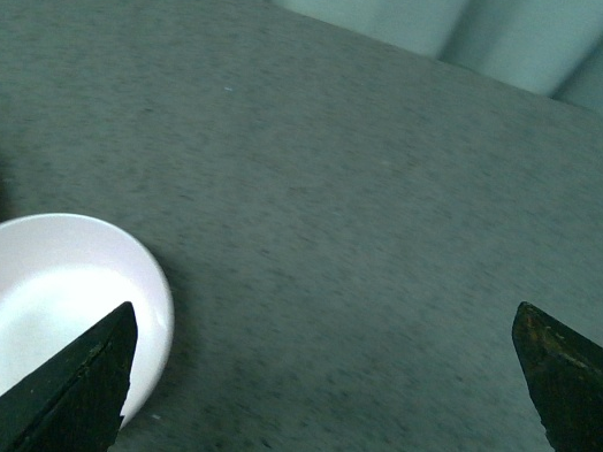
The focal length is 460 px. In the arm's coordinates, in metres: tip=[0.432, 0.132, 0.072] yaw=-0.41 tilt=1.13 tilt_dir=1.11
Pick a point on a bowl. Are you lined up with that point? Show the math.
Bowl: pixel (29, 283)
Where the gripper would land if it went straight down: (255, 437)
Offset right in the image ≈ -0.129 m
Offset up in the image ≈ 0.069 m
Image right, in the arm's axes = (cos(yaw), sin(yaw)) = (cos(-0.41), sin(-0.41)) = (0.917, -0.399)
Image up, in the arm's axes = (-sin(yaw), cos(yaw)) = (0.399, 0.917)
Move = offset right · image right + offset up · image up = -0.129 · (0.917, -0.399) + 0.069 · (0.399, 0.917) = (-0.091, 0.115) m
New position = tip + move = (0.432, 0.132) + (-0.091, 0.115) = (0.341, 0.247) m
Length of the move = √((-0.091)² + 0.115²) = 0.147 m
Lined up (within 0.02 m)? 0.147 ≥ 0.02, so no
